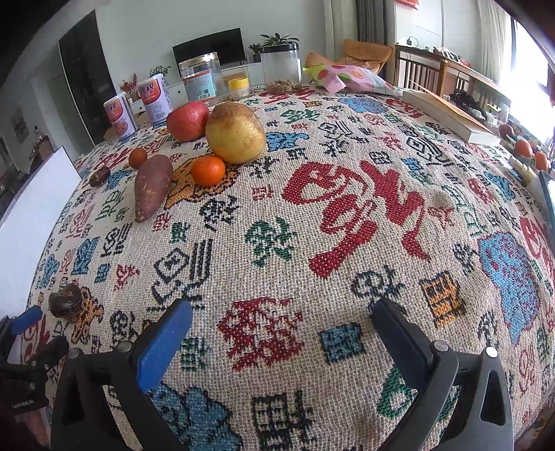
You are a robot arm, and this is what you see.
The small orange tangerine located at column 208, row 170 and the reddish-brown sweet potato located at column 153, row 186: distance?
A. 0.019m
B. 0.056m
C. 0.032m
B
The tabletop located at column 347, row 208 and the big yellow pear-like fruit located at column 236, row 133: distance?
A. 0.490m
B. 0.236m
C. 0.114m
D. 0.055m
C
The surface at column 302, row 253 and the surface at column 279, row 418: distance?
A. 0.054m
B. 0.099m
B
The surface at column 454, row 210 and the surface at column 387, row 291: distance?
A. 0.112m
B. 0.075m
A
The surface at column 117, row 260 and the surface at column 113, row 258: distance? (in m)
0.007m
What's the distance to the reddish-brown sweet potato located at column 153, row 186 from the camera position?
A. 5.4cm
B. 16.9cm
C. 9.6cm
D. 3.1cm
B
